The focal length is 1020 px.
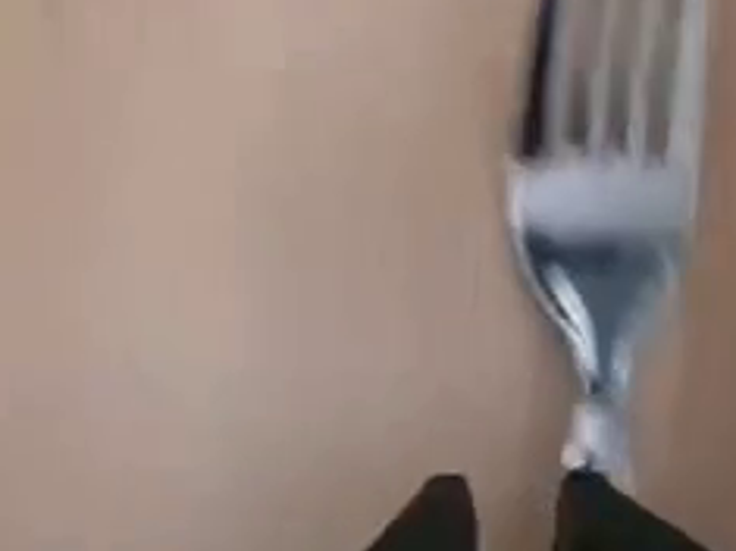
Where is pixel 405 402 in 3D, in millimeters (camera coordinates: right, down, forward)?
(5, 16, 128)

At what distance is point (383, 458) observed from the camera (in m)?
0.126

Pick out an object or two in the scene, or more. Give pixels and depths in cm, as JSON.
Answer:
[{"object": "silver fork", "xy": [602, 114], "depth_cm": 13.4}]

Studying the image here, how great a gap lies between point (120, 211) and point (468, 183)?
46 mm

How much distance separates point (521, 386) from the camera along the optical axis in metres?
0.127

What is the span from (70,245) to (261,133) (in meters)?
0.029

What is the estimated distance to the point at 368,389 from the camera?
12.8 cm

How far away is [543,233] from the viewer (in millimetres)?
129

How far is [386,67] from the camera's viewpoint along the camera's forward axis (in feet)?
0.455

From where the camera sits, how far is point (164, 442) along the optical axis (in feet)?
0.423

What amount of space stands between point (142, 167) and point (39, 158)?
1.4cm

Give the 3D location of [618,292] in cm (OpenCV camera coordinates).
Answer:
(3.1, 0.2, 12.6)

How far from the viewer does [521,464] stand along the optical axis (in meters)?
0.124

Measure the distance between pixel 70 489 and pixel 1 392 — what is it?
15 millimetres

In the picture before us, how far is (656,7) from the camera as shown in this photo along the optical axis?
5.44 inches
